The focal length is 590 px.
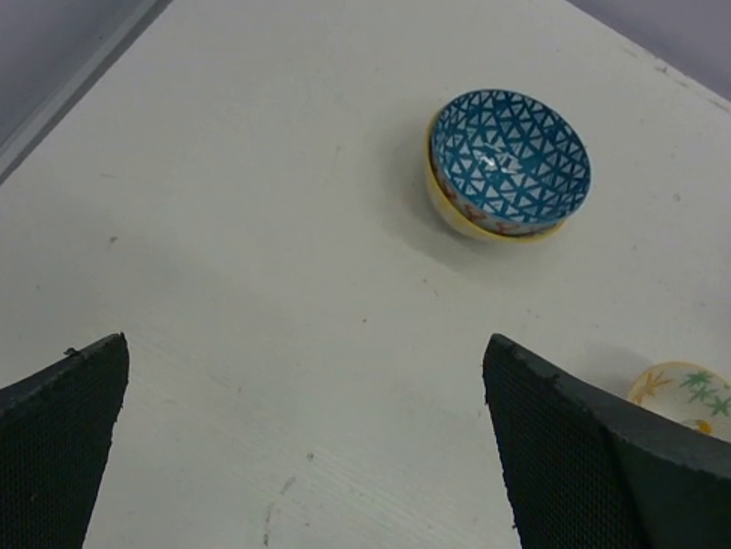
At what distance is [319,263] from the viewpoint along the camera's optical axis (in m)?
0.420

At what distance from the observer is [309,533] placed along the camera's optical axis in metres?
0.352

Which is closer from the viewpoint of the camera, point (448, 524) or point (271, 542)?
point (271, 542)

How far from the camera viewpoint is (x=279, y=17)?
494mm

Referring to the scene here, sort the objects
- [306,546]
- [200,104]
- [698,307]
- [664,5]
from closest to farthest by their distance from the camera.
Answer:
[306,546]
[200,104]
[698,307]
[664,5]

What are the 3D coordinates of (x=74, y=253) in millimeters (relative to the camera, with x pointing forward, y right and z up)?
(370, -190, 14)

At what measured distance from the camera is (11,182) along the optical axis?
0.374 m

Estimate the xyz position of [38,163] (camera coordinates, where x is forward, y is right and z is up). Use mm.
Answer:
(385, -223, 76)

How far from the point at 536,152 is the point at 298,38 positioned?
21.8 cm

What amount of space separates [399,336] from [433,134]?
0.143 meters

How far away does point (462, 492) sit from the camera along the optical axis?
0.391 metres

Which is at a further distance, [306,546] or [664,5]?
[664,5]

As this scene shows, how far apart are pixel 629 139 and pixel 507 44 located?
0.146 meters

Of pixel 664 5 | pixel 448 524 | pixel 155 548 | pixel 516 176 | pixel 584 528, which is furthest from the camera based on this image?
pixel 664 5

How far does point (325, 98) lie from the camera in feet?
1.565

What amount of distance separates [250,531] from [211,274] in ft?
0.542

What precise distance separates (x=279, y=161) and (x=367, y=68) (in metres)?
0.128

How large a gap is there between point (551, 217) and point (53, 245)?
33.6 centimetres

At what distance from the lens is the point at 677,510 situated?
0.068 metres

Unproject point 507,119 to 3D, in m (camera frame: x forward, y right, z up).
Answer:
(0.460, 0.109, 0.119)

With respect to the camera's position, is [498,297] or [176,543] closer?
[176,543]

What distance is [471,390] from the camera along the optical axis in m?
0.420

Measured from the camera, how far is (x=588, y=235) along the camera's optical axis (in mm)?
507
